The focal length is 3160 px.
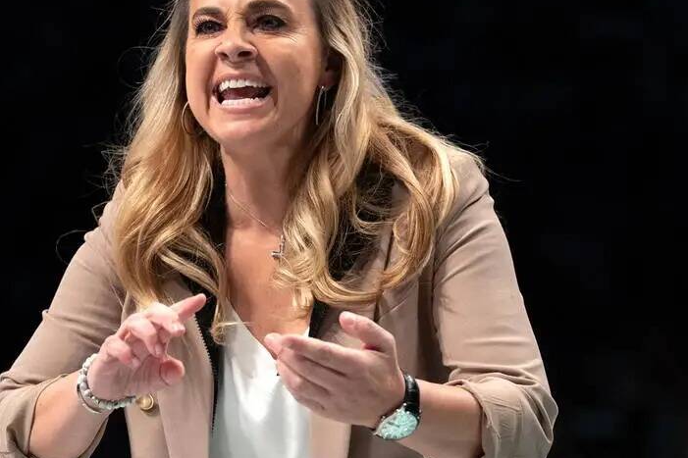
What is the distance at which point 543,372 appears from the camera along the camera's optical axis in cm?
341

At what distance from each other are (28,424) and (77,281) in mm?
275

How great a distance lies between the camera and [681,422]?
10912mm

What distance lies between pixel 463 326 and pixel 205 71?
1.51ft

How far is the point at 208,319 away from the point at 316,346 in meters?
0.71

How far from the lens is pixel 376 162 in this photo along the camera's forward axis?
372 cm

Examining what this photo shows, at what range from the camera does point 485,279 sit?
3.41 m

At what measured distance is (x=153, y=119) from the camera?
12.6ft

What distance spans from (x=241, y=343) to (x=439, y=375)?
22 centimetres

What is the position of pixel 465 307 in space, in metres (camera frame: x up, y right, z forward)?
(-0.08, 0.13, 3.39)

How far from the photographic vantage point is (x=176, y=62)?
3.85 meters

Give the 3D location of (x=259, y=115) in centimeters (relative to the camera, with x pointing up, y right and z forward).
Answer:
(13, -10, 356)

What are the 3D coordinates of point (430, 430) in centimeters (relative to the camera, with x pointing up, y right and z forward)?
(-20, 8, 307)

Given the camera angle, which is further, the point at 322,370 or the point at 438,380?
the point at 438,380

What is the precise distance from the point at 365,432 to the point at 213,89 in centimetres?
47

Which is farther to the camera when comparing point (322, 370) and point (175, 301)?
point (175, 301)

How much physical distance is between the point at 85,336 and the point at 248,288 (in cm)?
20

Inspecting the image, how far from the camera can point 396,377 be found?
9.82 ft

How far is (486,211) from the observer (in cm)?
356

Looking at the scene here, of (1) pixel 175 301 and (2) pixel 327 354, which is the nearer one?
(2) pixel 327 354

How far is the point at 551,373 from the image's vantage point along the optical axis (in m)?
12.0
